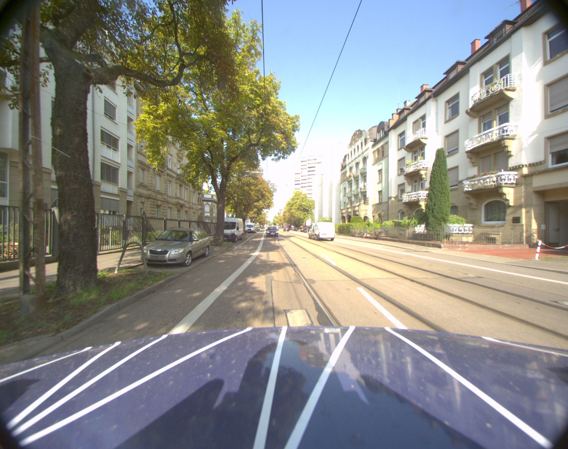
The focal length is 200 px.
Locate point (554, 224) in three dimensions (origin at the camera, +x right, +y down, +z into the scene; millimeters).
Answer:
(18482, -126, 13673)

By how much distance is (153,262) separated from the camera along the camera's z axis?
276 inches

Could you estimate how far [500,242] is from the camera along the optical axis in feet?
49.7

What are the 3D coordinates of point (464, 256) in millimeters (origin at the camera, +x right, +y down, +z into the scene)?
(10237, 1682, 11415)

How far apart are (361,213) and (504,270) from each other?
2707cm

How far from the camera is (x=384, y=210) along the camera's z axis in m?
31.0

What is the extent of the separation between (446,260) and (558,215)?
11511mm

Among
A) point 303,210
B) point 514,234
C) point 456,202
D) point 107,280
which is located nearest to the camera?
point 107,280

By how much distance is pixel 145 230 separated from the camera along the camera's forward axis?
13.2m

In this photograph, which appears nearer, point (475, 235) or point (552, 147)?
point (552, 147)

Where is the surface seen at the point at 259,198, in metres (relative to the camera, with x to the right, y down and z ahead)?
(-4.76, -5.24, 37.12)

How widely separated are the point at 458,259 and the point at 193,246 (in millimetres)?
13198

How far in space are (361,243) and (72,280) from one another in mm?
20034

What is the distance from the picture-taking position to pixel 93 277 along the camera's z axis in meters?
4.33

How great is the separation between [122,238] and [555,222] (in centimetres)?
2764

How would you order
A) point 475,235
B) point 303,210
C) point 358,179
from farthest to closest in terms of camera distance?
point 303,210
point 358,179
point 475,235

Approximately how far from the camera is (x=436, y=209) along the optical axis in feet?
48.7

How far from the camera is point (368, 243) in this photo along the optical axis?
19.3m

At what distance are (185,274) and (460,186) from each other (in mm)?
23929

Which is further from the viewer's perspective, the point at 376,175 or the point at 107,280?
the point at 376,175

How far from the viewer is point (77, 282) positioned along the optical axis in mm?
3920

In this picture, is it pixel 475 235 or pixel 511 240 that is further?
pixel 475 235

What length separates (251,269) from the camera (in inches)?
307
